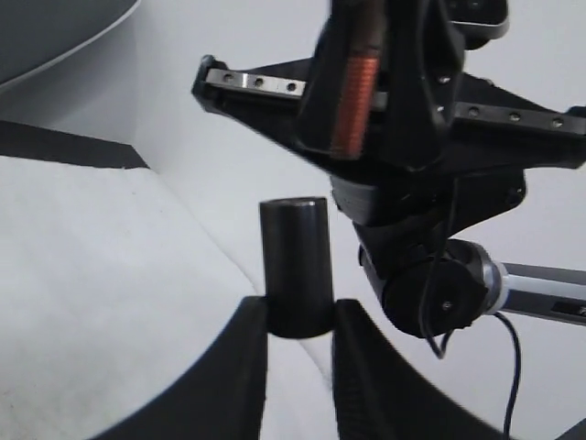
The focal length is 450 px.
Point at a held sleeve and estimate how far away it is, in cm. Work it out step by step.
Pixel: (295, 262)
Opposite edges: (292, 198), (302, 338)
Size in the image = sqrt((302 - 292)^2 + (338 - 198)^2) = 140 px
Actual size: about 3.4 cm
Distance from the camera = focal length * actual size / size in the image = 450 * 3.4 / 140 = 10.9 cm
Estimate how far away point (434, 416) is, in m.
0.068
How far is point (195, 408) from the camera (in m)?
0.068
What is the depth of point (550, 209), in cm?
59.7
